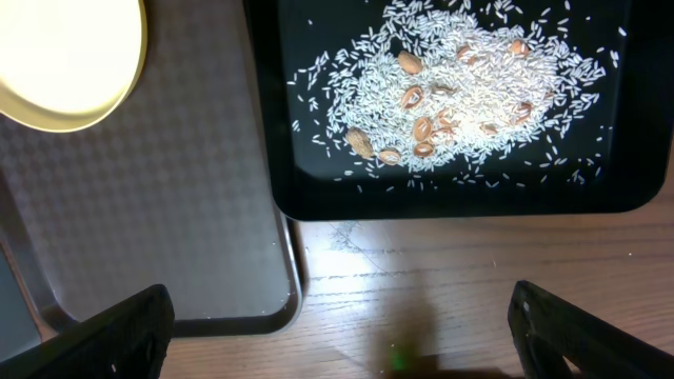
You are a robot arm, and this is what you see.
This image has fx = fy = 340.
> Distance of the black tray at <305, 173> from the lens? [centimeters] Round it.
30 centimeters
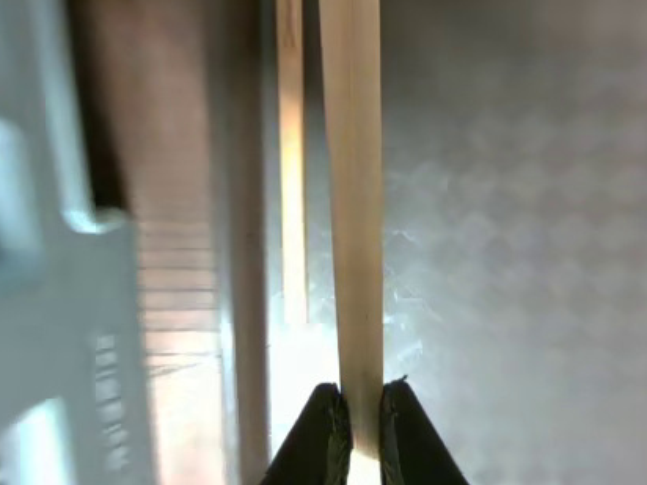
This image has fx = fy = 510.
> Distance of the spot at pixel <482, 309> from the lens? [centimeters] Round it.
18 centimeters
